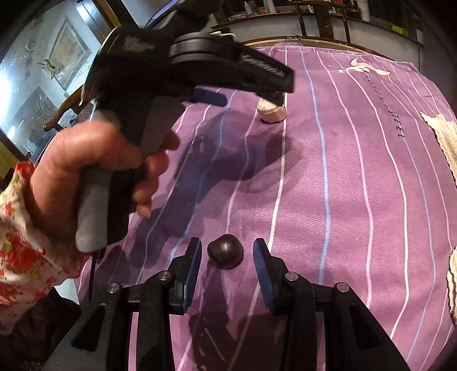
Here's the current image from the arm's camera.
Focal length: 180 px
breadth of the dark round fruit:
2.7 centimetres
